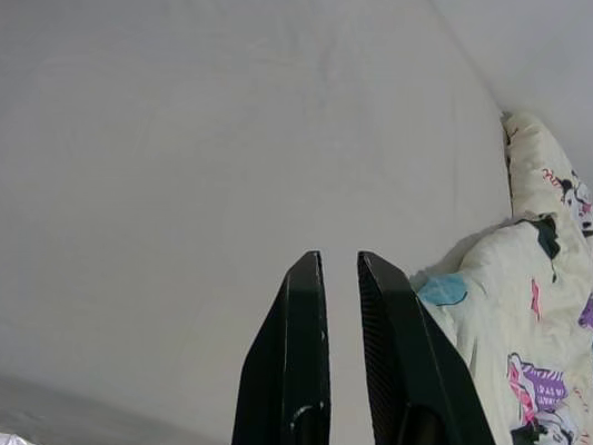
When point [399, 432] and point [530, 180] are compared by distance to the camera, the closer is point [399, 432].
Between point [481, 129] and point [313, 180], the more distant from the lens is point [481, 129].
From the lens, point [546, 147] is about 40.4in away.
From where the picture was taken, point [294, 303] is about 3.3in away.
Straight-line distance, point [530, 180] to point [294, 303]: 39.8in.
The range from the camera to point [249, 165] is 16.0in.
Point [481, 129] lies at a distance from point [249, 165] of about 25.7in.
